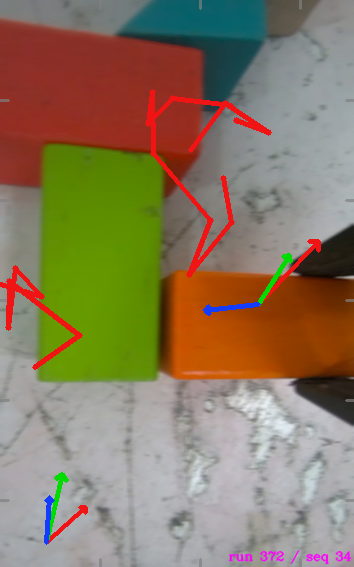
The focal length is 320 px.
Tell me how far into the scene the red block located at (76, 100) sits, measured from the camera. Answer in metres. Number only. 0.086
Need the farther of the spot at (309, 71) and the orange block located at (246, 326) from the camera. spot at (309, 71)
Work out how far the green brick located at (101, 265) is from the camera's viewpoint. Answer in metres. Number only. 0.082
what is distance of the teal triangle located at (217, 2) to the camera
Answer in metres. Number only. 0.100
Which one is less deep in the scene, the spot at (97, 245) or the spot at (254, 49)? spot at (97, 245)
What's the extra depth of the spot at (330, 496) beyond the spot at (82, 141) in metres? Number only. 0.039
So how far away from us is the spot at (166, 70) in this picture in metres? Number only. 0.093
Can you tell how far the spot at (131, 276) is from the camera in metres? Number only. 0.084
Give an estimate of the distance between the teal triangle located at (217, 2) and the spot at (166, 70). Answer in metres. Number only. 0.024
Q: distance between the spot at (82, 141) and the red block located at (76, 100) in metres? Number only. 0.010
